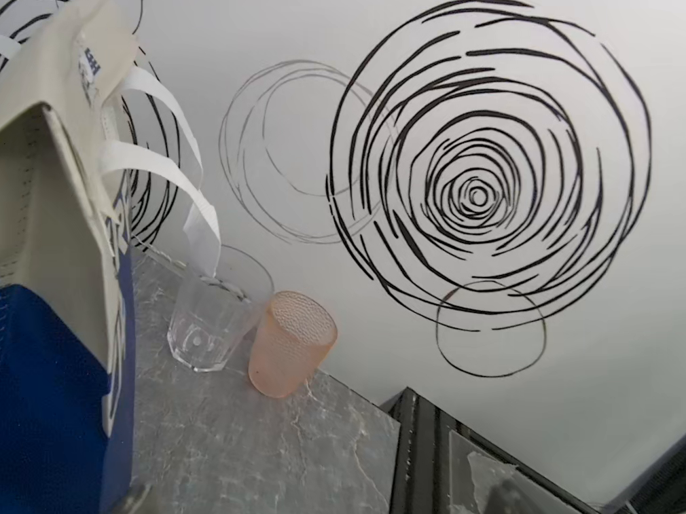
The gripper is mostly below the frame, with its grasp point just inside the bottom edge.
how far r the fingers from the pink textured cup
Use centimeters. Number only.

32.3

